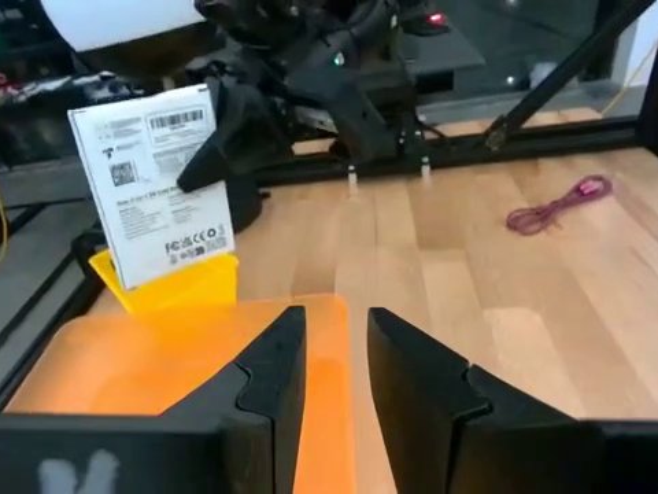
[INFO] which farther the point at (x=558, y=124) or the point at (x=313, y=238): point at (x=558, y=124)
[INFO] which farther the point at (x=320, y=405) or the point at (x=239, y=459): point at (x=320, y=405)
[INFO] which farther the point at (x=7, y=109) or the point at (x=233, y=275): point at (x=7, y=109)
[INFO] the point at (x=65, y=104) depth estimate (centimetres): 189.5
